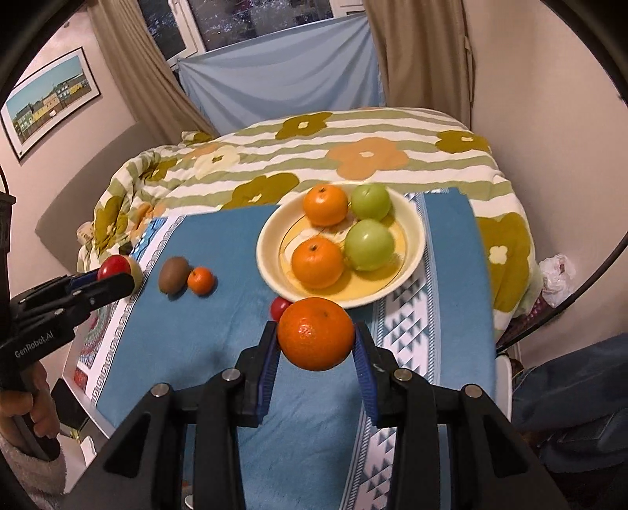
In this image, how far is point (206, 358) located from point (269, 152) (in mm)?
936

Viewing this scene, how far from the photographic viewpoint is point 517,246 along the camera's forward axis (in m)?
0.41

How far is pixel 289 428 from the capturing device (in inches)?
7.48

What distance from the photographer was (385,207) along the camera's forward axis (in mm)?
282

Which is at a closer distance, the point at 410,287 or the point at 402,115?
the point at 410,287

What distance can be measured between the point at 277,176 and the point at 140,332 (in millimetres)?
659

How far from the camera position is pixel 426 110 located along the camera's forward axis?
94.4 cm

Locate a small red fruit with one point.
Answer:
(278, 307)

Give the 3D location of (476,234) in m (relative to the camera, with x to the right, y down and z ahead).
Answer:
(0.208, -0.044, 0.258)

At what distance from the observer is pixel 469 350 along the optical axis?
0.19m

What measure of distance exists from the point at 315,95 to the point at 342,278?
1460mm

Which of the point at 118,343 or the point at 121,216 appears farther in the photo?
the point at 121,216

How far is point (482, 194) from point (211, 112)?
1.73m

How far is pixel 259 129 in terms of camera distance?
3.655 feet

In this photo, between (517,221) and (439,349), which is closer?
(439,349)

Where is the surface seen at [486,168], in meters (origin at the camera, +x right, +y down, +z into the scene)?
(0.529, -0.307, 0.551)

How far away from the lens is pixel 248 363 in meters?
0.08

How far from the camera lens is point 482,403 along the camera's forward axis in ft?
0.17
